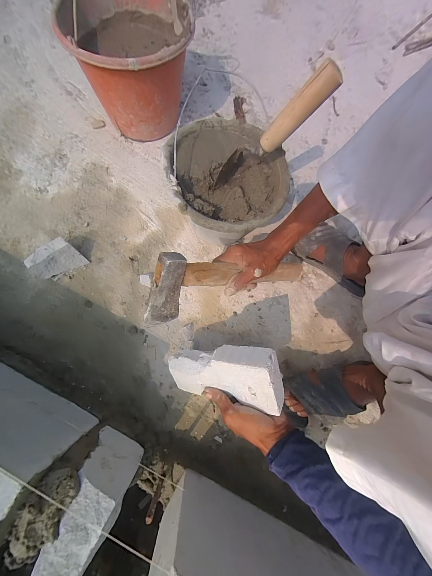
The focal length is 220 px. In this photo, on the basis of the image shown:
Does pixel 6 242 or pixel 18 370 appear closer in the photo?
pixel 18 370

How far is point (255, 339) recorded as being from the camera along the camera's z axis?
1.683 feet

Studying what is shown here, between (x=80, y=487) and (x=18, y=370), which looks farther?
(x=18, y=370)

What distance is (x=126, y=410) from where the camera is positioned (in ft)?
1.449

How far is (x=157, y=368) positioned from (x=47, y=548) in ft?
0.923

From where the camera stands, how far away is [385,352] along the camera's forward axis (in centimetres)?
24.5

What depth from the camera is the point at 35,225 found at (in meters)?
0.552

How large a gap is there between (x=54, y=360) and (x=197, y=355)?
0.341 metres

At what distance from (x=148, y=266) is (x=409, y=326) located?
49.6cm

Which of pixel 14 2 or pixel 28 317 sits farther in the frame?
pixel 14 2

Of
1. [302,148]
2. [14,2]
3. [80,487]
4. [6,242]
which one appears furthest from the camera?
[14,2]

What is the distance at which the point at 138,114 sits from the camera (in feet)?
1.797

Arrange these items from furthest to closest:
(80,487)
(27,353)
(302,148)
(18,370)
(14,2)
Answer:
1. (14,2)
2. (302,148)
3. (27,353)
4. (18,370)
5. (80,487)

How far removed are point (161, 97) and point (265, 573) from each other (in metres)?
0.891

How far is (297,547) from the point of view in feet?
1.142

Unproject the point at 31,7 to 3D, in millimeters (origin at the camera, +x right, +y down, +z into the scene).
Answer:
(-619, -931, 734)

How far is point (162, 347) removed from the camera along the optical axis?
0.491 metres

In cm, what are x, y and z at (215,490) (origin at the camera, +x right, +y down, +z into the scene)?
(-0.3, 36.8, 38.2)

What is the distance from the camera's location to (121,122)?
0.576 meters

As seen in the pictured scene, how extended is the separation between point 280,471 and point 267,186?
1.561 feet

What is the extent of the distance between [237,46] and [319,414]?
1.091 metres

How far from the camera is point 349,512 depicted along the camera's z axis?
247mm

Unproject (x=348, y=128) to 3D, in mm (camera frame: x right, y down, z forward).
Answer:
(389, -469, 687)
